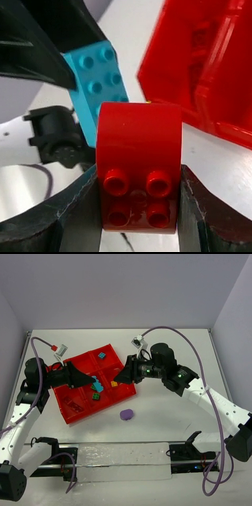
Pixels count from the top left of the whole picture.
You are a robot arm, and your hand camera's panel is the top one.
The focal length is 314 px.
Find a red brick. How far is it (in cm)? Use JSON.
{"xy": [137, 169], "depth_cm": 11.9}
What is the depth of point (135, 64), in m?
0.585
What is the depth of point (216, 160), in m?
0.434
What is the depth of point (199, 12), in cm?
46.8
